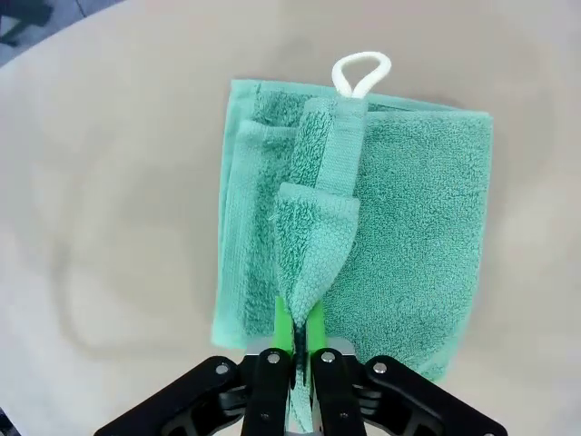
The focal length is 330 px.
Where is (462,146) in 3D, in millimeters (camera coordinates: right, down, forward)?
(96, -45, 165)

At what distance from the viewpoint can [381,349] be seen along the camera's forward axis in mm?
179

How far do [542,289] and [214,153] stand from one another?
275 mm

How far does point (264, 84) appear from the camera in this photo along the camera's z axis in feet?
0.599

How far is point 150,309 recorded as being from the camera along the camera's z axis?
245 millimetres

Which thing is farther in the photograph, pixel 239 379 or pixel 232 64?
pixel 232 64

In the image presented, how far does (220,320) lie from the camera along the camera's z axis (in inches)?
8.60

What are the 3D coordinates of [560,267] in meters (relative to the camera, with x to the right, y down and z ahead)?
(0.222, 0.034, 0.205)

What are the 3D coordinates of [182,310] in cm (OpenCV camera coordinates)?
(-8.5, 6.5, 24.1)

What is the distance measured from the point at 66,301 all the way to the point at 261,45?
277 mm

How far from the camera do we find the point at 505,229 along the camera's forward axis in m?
0.201

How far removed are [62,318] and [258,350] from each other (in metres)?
0.272

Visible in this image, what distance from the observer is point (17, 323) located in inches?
10.95

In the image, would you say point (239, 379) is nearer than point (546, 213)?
Yes

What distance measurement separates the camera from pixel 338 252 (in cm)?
13.3

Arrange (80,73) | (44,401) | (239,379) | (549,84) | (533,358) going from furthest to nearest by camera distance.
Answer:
1. (44,401)
2. (533,358)
3. (80,73)
4. (549,84)
5. (239,379)

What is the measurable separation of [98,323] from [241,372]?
231 millimetres

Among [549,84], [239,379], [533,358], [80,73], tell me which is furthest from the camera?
[533,358]

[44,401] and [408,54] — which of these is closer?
[408,54]

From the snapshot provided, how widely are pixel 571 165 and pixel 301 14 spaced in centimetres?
22.3

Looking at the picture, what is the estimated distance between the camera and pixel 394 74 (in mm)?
178

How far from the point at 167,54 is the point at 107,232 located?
13.9 cm

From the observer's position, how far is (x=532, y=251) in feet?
0.667
